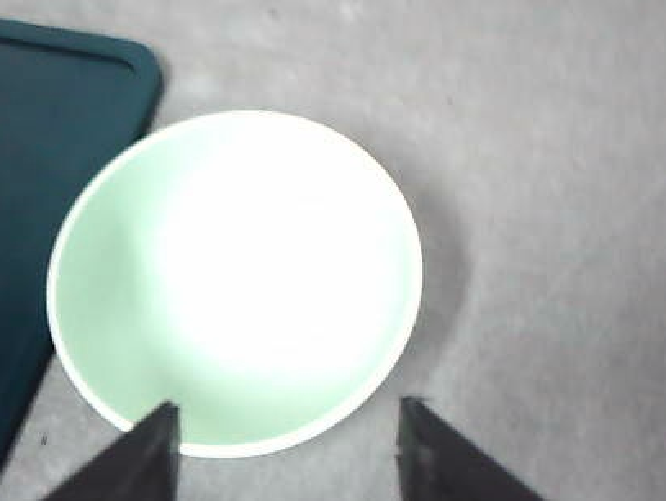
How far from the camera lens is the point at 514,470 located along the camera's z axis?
0.285m

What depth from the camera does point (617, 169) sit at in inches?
13.32

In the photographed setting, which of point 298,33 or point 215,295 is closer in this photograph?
point 215,295

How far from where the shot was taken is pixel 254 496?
0.285 meters

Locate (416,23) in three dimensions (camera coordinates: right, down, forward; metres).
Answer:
(0.042, -0.115, 0.379)

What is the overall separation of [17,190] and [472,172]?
0.696ft

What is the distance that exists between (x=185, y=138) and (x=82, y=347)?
0.094 m

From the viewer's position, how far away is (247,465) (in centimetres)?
29.0

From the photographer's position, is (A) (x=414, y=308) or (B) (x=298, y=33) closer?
(A) (x=414, y=308)

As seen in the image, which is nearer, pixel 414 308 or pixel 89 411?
pixel 414 308

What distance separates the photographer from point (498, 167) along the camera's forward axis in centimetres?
34.2

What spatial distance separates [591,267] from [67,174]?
239 mm

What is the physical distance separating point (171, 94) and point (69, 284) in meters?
0.131

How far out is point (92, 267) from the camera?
287 mm

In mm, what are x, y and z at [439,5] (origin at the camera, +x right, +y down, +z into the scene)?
(54, -125, 383)

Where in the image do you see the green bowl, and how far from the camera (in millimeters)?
(236,282), 325 millimeters

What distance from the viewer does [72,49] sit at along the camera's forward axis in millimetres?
371

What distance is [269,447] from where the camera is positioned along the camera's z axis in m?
0.240
